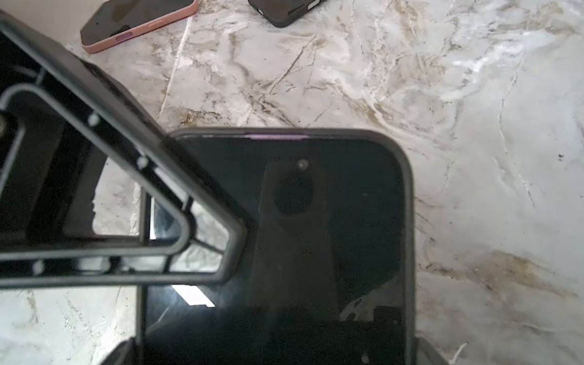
> Find the depth of the point at (77, 218).
The image puts the point at (77, 218) at a depth of 11.1 centimetres.
> For this image, determine the depth of the point at (197, 138).
The depth at the point at (197, 138) is 9.0 centimetres.
> depth from camera for the point at (361, 122)
The depth of the point at (361, 122) is 32.8 centimetres.
> Depth reading at the point at (225, 274)?
The range from the camera to the point at (225, 274) is 8.6 centimetres.
> i need the depth for the point at (28, 178)
The point at (28, 178) sits 8.8 centimetres from the camera.
> What depth would a depth sensor at the camera report for the point at (8, 51)?
The camera is separated from the point at (8, 51) by 7.7 centimetres.
> Where along the depth axis is the point at (25, 81), counting from the camera?
The distance from the camera to the point at (25, 81) is 8.0 centimetres.
